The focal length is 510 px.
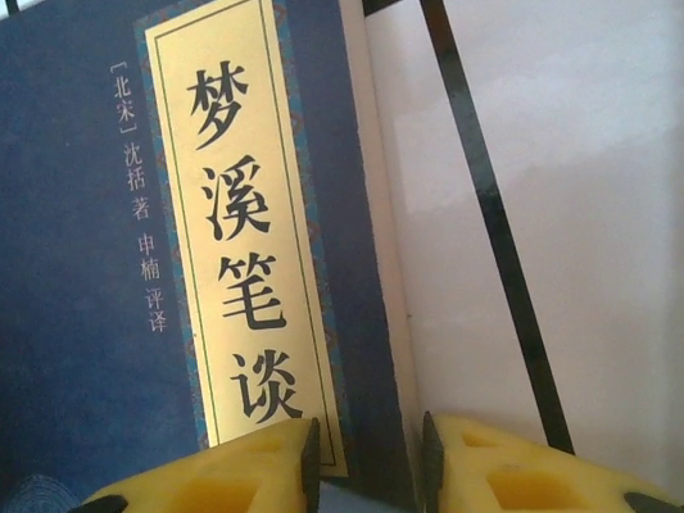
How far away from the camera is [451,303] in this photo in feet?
0.301

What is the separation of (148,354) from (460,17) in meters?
0.091

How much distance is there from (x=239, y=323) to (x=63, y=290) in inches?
1.89

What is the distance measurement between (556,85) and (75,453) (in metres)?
0.129

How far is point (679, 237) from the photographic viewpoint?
3.04 inches

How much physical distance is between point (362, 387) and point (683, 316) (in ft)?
0.177

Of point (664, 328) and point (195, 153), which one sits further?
point (195, 153)

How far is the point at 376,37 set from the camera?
0.095 m

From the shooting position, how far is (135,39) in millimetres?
106

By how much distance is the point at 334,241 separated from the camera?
0.091 meters

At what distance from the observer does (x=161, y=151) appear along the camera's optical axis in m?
0.104

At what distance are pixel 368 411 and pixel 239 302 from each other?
0.032 meters

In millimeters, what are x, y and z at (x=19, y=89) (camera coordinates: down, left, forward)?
(-39, 75, 120)

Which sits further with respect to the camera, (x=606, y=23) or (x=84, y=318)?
(x=84, y=318)

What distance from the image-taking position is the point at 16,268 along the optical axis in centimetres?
12.4

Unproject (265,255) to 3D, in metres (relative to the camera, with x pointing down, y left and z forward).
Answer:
(0.000, 0.015, 0.097)

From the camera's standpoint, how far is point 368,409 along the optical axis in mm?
91

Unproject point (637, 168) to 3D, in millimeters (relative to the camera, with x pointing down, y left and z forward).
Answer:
(-14, -47, 79)

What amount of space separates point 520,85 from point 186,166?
2.55 inches

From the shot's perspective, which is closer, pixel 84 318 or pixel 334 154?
pixel 334 154

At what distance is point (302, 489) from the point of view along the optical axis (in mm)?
73
